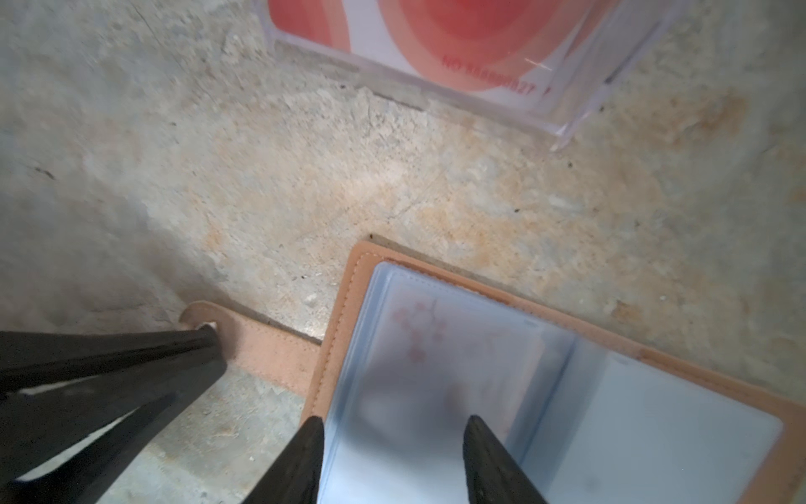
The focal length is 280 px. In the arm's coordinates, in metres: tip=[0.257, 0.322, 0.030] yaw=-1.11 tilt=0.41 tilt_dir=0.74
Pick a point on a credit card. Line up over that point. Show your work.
Credit card: at (419, 341)
Where the gripper would land: (396, 407)
Gap right in the picture ~ 0.009 m
Gap up in the picture ~ 0.025 m
Picture right, in the arm's axes = (cos(yaw), sin(yaw)) = (cos(-1.11), sin(-1.11)) = (0.445, -0.896)
Picture up, in the arm's axes = (-sin(yaw), cos(yaw)) = (0.896, 0.445)
Move = gap right * picture right + gap up * picture up = 0.009 * (0.445, -0.896) + 0.025 * (0.896, 0.445) = (0.026, 0.003) m
Goal = tip + move = (0.257, 0.322) + (0.026, 0.003) = (0.283, 0.325) m
Length of the move = sqrt(0.026**2 + 0.003**2) = 0.026 m
Lined up already (within 0.02 m)? 0.026 >= 0.02, so no
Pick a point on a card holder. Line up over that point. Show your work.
Card holder: at (655, 414)
Where the gripper would land: (396, 407)
Gap right in the picture ~ 0.090 m
Gap up in the picture ~ 0.004 m
Picture right, in the arm's axes = (cos(yaw), sin(yaw)) = (cos(-1.11), sin(-1.11)) = (0.445, -0.896)
Picture up, in the arm's axes = (-sin(yaw), cos(yaw)) = (0.896, 0.445)
Move = gap right * picture right + gap up * picture up = 0.090 * (0.445, -0.896) + 0.004 * (0.896, 0.445) = (0.044, -0.079) m
Goal = tip + move = (0.257, 0.322) + (0.044, -0.079) = (0.301, 0.243) m
Length of the move = sqrt(0.044**2 + (-0.079)**2) = 0.090 m
Lined up already (within 0.02 m)? 0.090 >= 0.02, so no
